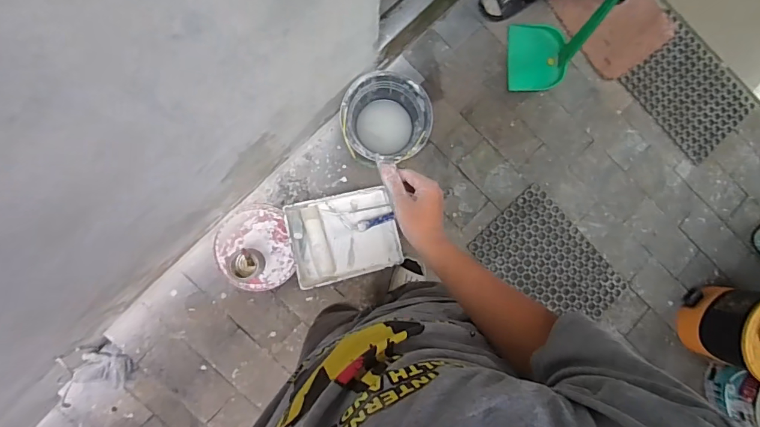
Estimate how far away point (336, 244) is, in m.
1.407
